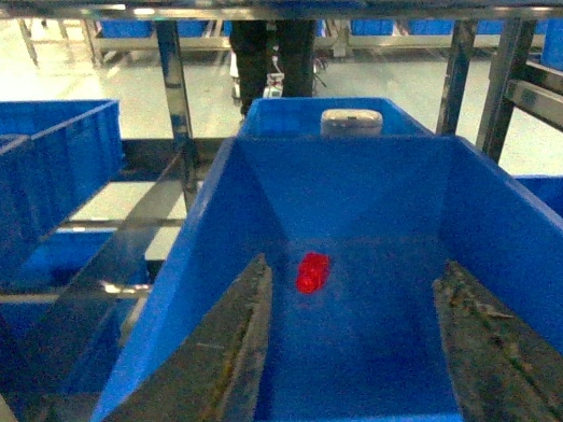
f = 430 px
grip width for the red block (millimetres): 43
sensor-to-red block distance (millimetres): 572
